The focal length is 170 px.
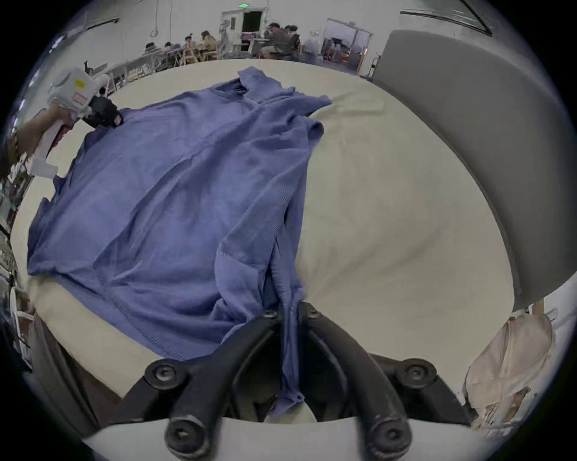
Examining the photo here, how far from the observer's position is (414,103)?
514mm

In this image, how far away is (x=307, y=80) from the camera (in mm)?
493
